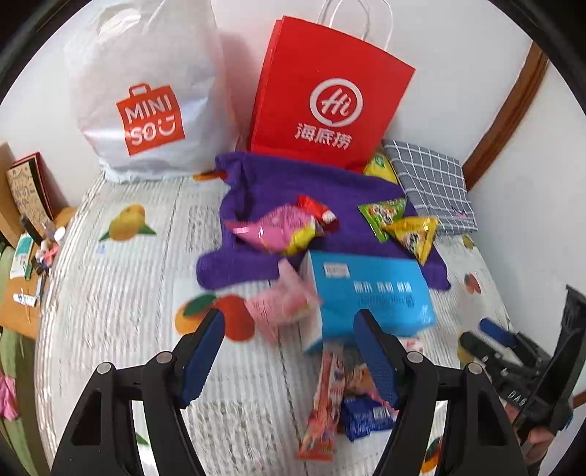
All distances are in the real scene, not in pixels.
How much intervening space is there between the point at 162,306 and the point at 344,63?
38.7 centimetres

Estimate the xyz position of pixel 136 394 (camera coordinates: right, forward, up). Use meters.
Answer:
(-0.057, 0.058, -0.053)

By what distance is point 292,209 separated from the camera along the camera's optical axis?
23.8 centimetres

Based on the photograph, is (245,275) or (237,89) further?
(237,89)

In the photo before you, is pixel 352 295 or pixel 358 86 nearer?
pixel 352 295

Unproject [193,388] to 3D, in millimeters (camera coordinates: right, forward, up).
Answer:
(-35, 68, -50)

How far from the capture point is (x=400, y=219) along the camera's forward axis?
31.4cm

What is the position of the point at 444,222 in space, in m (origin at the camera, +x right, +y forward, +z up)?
(0.347, 0.409, 0.070)

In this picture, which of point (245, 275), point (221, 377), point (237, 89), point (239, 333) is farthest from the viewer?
point (237, 89)

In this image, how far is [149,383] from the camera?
56mm

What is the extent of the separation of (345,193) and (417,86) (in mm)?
329

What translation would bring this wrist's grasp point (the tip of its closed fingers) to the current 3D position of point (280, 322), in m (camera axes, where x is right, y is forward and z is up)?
(-0.007, 0.069, -0.028)

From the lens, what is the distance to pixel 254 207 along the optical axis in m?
0.319

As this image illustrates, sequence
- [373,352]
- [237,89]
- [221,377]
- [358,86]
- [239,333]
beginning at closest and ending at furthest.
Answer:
[373,352], [221,377], [239,333], [358,86], [237,89]

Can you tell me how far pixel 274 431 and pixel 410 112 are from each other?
0.631 m

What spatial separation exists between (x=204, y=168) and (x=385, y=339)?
346 millimetres

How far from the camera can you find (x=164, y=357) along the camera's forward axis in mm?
70

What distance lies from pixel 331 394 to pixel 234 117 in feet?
1.282

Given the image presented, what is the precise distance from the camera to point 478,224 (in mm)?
558

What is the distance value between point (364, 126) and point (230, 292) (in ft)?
1.090

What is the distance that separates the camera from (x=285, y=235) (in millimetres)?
233

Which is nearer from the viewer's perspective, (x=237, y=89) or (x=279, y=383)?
(x=279, y=383)

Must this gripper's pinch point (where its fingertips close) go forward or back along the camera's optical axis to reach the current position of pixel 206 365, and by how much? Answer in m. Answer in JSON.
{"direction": "back", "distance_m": 0.047}

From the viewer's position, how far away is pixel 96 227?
0.228 metres

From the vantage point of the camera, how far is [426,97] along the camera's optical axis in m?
0.362

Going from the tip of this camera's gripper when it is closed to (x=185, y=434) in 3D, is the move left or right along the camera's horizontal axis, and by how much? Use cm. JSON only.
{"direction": "left", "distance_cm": 2.9}

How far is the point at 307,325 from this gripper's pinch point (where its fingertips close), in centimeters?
8.6
